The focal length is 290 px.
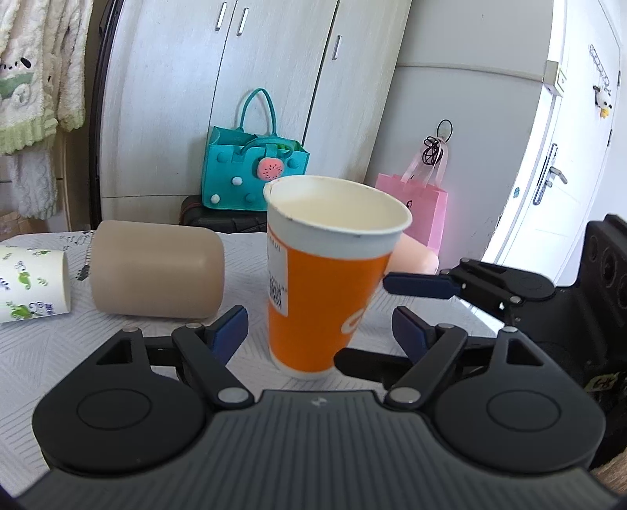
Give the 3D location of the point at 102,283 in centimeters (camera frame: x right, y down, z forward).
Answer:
(-14.9, 2.9, 16.2)

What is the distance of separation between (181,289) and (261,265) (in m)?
0.136

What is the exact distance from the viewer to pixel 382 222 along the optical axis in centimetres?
17.3

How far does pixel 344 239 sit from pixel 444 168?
90.4 centimetres

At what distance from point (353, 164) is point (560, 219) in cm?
93.7

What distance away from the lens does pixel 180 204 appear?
35.09 inches

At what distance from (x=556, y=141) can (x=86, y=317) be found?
1151 millimetres

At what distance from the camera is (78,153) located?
2.556 ft

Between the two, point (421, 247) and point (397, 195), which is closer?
point (421, 247)

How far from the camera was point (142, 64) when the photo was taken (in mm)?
608

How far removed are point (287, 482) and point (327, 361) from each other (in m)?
0.163

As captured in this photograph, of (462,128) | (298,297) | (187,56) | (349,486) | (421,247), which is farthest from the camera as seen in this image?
(462,128)

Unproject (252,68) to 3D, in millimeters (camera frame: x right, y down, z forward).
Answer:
(-204, -546, 788)

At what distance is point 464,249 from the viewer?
0.833 metres

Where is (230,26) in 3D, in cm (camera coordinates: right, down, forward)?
(-26.2, -65.2, 67.5)

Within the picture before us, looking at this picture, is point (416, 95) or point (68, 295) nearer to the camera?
point (68, 295)

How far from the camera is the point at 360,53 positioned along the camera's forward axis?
0.933 meters

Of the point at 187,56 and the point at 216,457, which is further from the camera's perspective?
the point at 187,56

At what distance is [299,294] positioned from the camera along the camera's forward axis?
0.512ft

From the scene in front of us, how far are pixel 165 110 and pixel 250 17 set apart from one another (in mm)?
388

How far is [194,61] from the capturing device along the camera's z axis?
0.686 metres

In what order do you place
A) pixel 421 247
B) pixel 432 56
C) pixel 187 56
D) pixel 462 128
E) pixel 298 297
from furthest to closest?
pixel 432 56 > pixel 462 128 > pixel 187 56 > pixel 421 247 > pixel 298 297

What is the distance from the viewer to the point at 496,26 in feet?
2.051
